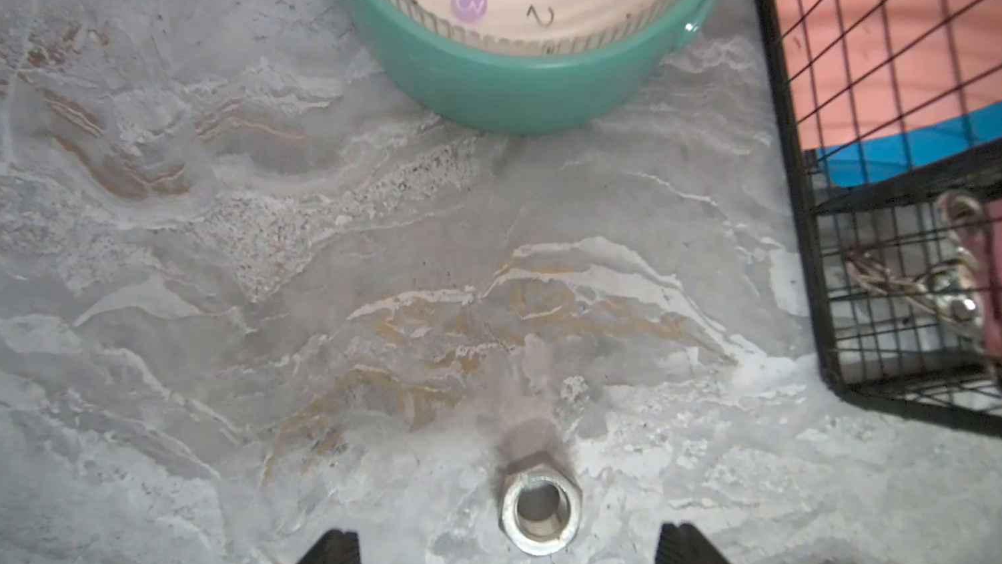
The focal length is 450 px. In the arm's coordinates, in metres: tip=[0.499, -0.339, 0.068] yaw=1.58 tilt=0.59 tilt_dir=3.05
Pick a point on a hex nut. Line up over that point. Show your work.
Hex nut: pixel (539, 512)
Spot straight below the gripper: (498, 474)
Error right in the image: about 0.012 m
Error up in the image: about -0.010 m
Image right, in the arm's axes = (cos(yaw), sin(yaw)) = (cos(1.58), sin(1.58)) = (-0.009, 1.000)
Image up, in the arm's axes = (-sin(yaw), cos(yaw)) = (-1.000, -0.009)
Move = error right * image right + error up * image up = 0.012 * (-0.009, 1.000) + (-0.010) * (-1.000, -0.009) = (0.010, 0.012) m
New position = tip + move = (0.499, -0.339) + (0.010, 0.012) = (0.509, -0.327) m
Length of the move = sqrt(0.010^2 + 0.012^2) = 0.016 m
Lined up to begin with (within 0.02 m)? 0.016 < 0.02, so yes
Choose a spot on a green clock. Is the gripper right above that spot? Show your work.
Green clock: pixel (504, 79)
Spot straight below the gripper: (498, 474)
Error right in the image: about 0.000 m
Error up in the image: about 0.105 m
Image right, in the arm's axes = (cos(yaw), sin(yaw)) = (cos(1.58), sin(1.58)) = (-0.009, 1.000)
Image up, in the arm's axes = (-sin(yaw), cos(yaw)) = (-1.000, -0.009)
Move = error right * image right + error up * image up = 0.000 * (-0.009, 1.000) + 0.105 * (-1.000, -0.009) = (-0.105, -0.001) m
New position = tip + move = (0.499, -0.339) + (-0.105, -0.001) = (0.394, -0.340) m
Length of the move = sqrt((-0.105)^2 + (-0.001)^2) = 0.105 m
Lined up (within 0.02 m)? 0.105 >= 0.02, so no
